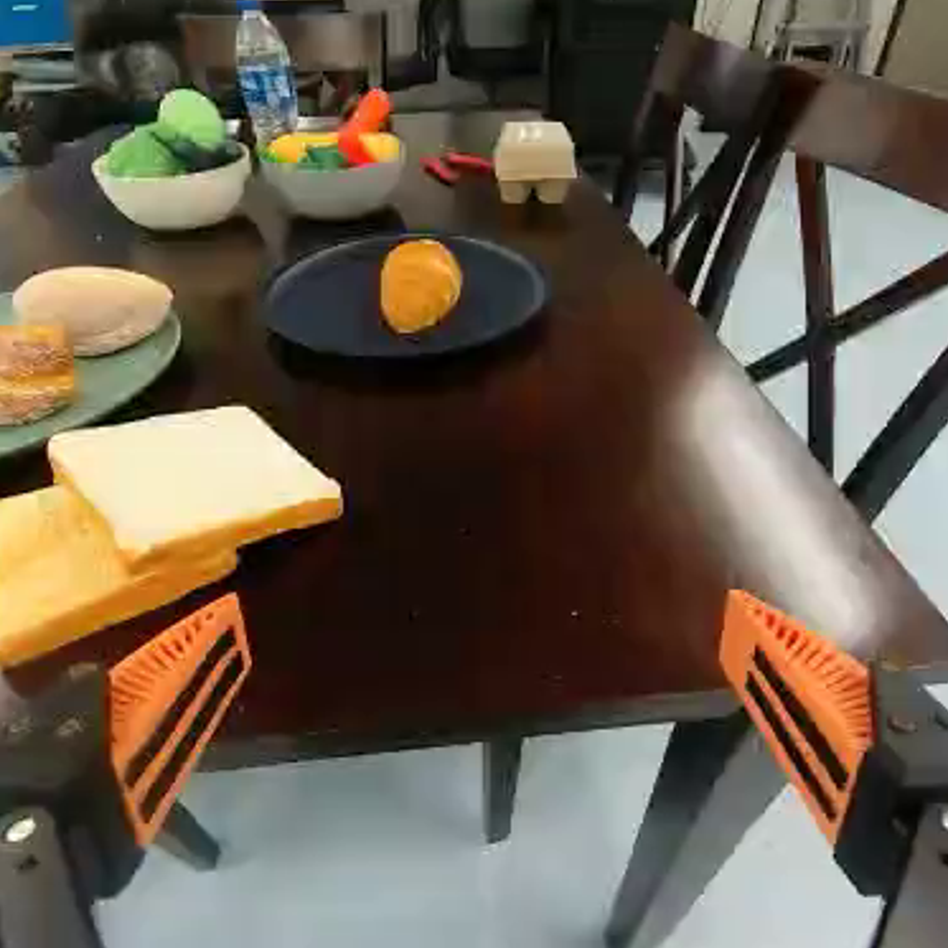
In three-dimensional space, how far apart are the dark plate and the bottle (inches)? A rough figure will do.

My estimate is 14 inches.

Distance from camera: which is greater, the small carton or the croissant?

It would be the small carton.

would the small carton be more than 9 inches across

No.

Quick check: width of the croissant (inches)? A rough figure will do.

3 inches, roughly.

